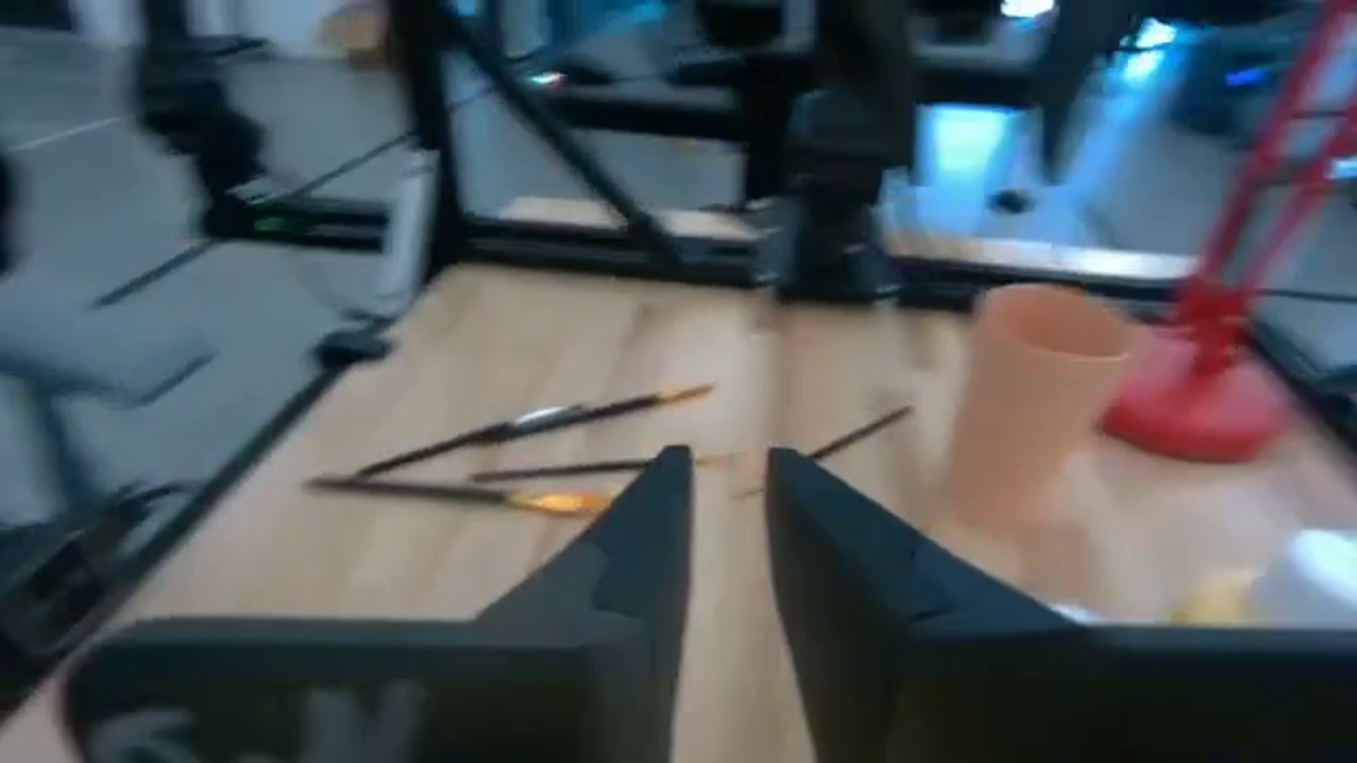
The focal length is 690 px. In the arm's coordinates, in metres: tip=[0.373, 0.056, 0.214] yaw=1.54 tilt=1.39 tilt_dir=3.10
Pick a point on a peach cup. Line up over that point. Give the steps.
Peach cup: pixel (1033, 427)
Going straight down, the gripper lands: below the image
Gap right in the image ≈ 0.181 m
Gap up in the image ≈ 0.210 m
Image right, in the arm's axes = (cos(yaw), sin(yaw)) = (cos(1.54), sin(1.54)) = (0.031, 1.000)
Image up, in the arm's axes = (-sin(yaw), cos(yaw)) = (-1.000, 0.031)
Move = gap right · image right + gap up · image up = 0.181 · (0.031, 1.000) + 0.210 · (-1.000, 0.031) = (-0.204, 0.188) m
Target = tip + move = (0.373, 0.056) + (-0.204, 0.188) = (0.169, 0.244) m
Length of the move = √((-0.204)² + 0.188²) = 0.277 m
Already lined up (within 0.02 m)? 0.277 ≥ 0.02, so no
